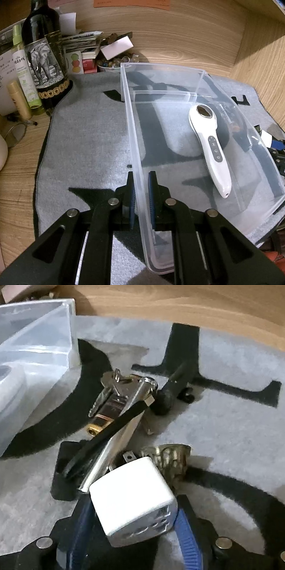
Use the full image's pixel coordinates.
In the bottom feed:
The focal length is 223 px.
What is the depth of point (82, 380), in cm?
21.4
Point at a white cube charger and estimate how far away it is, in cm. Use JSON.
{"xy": [134, 500], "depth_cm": 9.9}
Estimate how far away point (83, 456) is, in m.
0.141
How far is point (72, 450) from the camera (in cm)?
15.7
